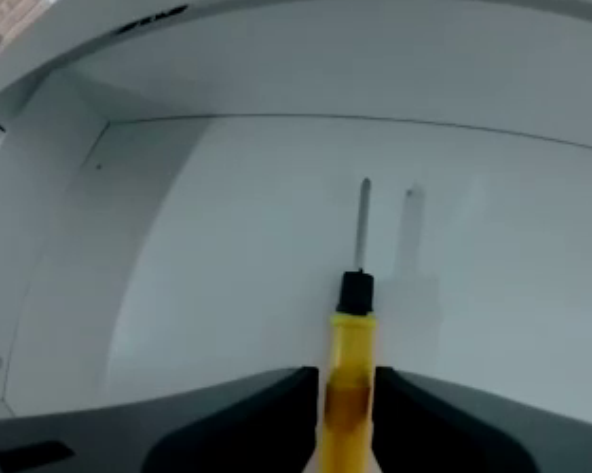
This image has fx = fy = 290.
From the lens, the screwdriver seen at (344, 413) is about 0.10 metres away.
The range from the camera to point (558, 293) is 0.11 metres.
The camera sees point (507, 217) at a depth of 0.13 metres.
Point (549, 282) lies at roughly 0.11 metres from the camera.
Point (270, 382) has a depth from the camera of 0.09 metres.
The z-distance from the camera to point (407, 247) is 0.14 metres.
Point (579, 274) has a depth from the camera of 0.11 metres.
